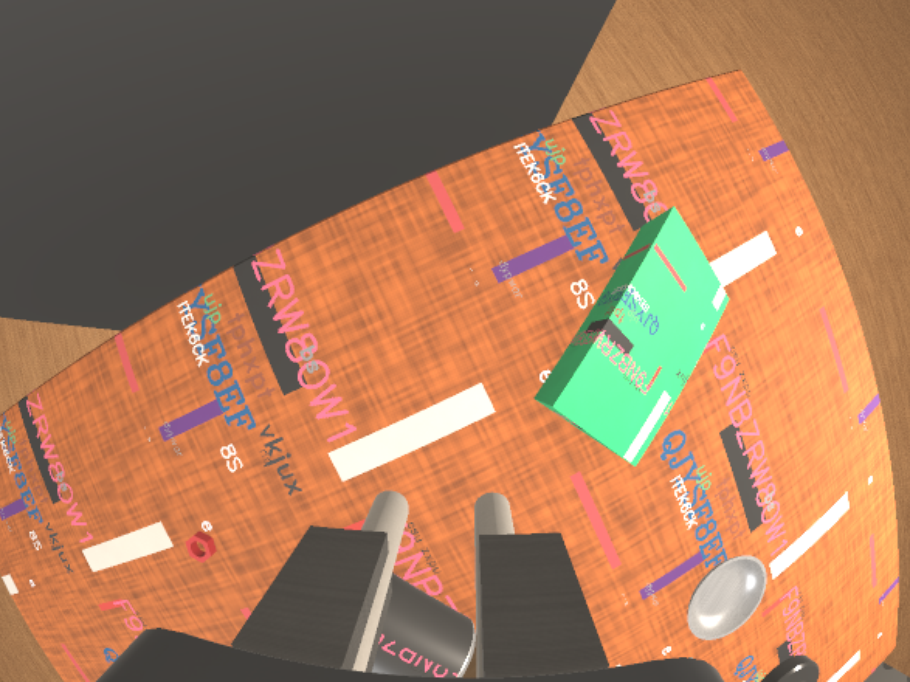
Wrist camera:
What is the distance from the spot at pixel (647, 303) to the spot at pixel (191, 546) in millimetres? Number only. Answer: 351
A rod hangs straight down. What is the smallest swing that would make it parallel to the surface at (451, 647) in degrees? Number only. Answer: 38
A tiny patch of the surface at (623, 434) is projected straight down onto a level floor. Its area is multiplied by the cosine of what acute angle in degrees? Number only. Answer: 28
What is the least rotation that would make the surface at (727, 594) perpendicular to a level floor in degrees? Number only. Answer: 89
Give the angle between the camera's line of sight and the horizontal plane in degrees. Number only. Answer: 87
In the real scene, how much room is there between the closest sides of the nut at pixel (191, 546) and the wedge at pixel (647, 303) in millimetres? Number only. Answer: 250
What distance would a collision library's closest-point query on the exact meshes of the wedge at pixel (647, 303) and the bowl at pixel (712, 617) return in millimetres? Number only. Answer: 112
